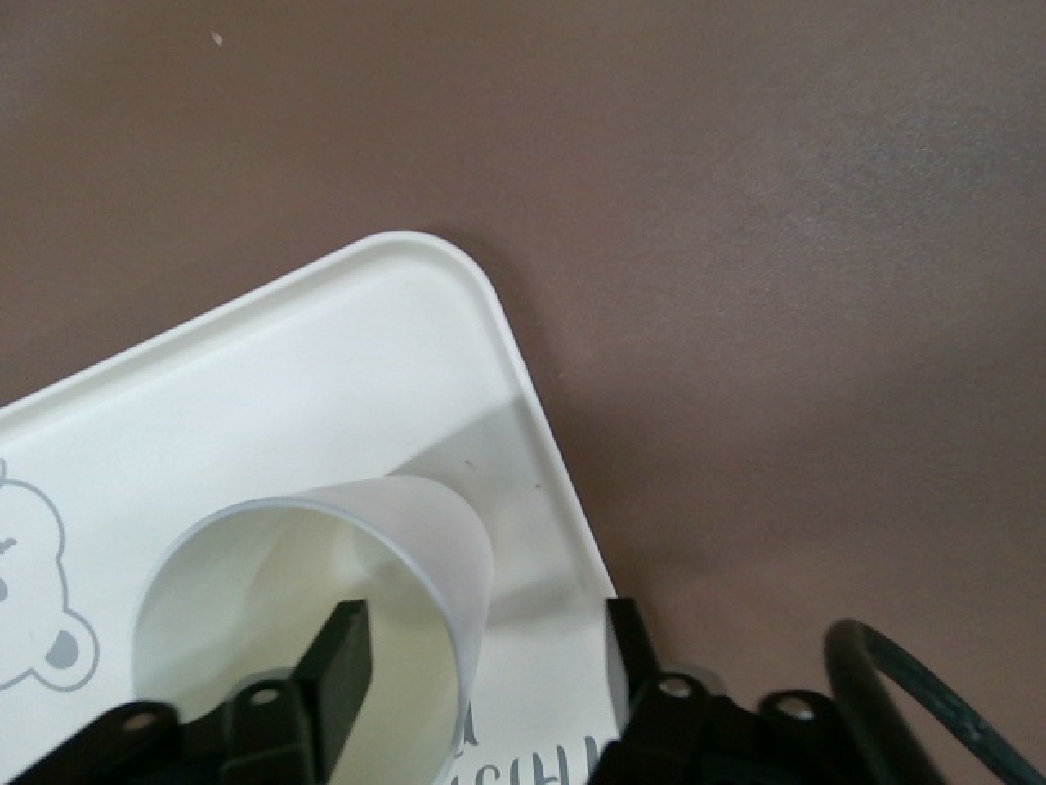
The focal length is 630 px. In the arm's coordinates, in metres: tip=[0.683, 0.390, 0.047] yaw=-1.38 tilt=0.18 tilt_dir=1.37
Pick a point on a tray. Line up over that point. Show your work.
Tray: pixel (327, 362)
Going straight down, the gripper lands at: (485, 625)
Gap right in the image: about -0.061 m
Gap up in the image: about 0.069 m
Image right, in the arm's axes = (cos(yaw), sin(yaw)) = (cos(-1.38), sin(-1.38)) = (0.190, -0.982)
Image up, in the arm's axes = (-sin(yaw), cos(yaw)) = (0.982, 0.190)
Move = gap right * image right + gap up * image up = -0.061 * (0.190, -0.982) + 0.069 * (0.982, 0.190) = (0.056, 0.073) m
Target = tip + move = (0.683, 0.390) + (0.056, 0.073) = (0.739, 0.463) m
Length of the move = sqrt(0.056^2 + 0.073^2) = 0.092 m
Lined up before moving (within 0.02 m)? 0.092 >= 0.02, so no
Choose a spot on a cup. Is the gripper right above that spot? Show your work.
Cup: pixel (296, 556)
Going straight down, the gripper lands at: (485, 625)
Gap right in the image: about -0.061 m
Gap up in the image: about 0.011 m
Image right, in the arm's axes = (cos(yaw), sin(yaw)) = (cos(-1.38), sin(-1.38)) = (0.190, -0.982)
Image up, in the arm's axes = (-sin(yaw), cos(yaw)) = (0.982, 0.190)
Move = gap right * image right + gap up * image up = -0.061 * (0.190, -0.982) + 0.011 * (0.982, 0.190) = (-0.001, 0.062) m
Target = tip + move = (0.683, 0.390) + (-0.001, 0.062) = (0.682, 0.452) m
Length of the move = sqrt((-0.001)^2 + 0.062^2) = 0.062 m
Lined up (within 0.02 m)? 0.062 >= 0.02, so no
